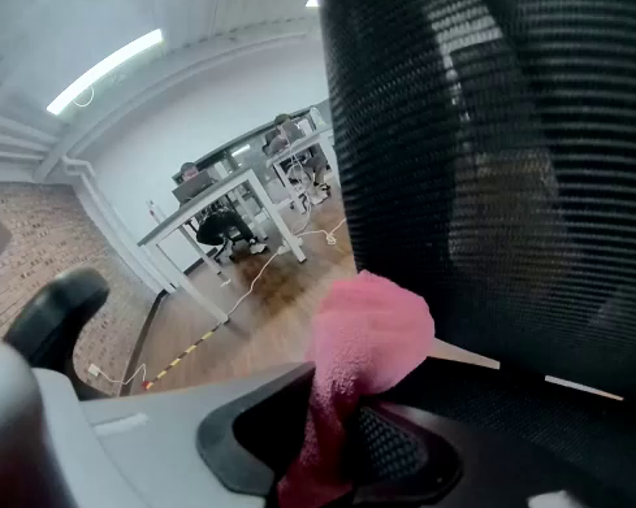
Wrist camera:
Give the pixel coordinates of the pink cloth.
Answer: column 354, row 360
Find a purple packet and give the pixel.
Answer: I don't see the purple packet anywhere in the frame.
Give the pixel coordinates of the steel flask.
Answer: There isn't a steel flask in this view.
